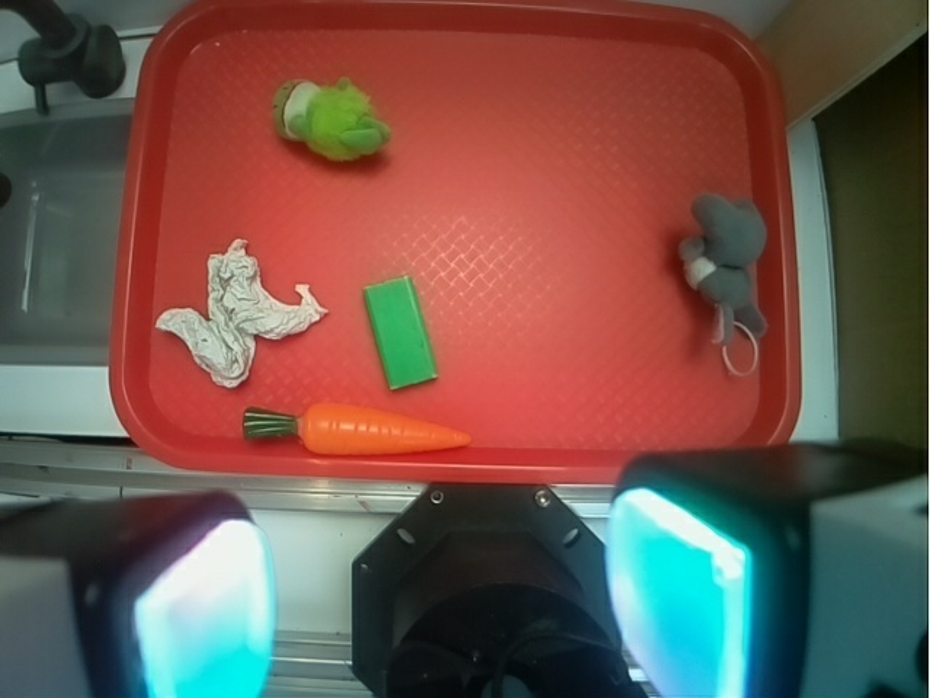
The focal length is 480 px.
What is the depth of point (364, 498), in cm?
28.1
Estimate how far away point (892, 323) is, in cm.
25.9
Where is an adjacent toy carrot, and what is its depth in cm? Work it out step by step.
Position in the image: (365, 428)
Edges: (243, 430), (457, 430)
Span in the image = 457 - 243 = 214 px
True span ≈ 11.8 cm
Depth = focal length · true span / span in the image = 480 · 11.8 / 214 = 26.5 cm
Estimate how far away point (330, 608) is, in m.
0.278
